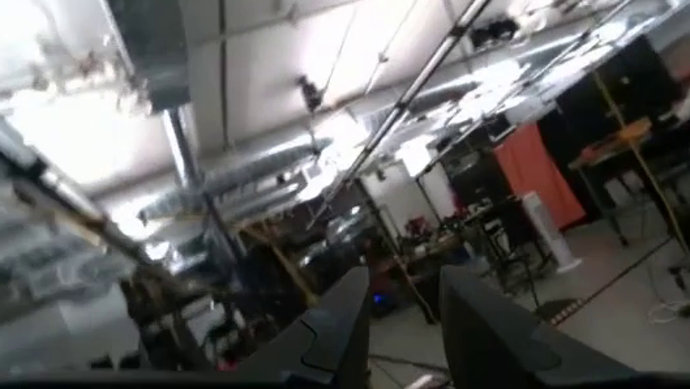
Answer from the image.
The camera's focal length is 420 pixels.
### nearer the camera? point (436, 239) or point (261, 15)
point (261, 15)

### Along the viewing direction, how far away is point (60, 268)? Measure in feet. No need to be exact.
14 feet

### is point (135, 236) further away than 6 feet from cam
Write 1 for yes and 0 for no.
1

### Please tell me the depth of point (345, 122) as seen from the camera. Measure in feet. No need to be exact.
15 feet

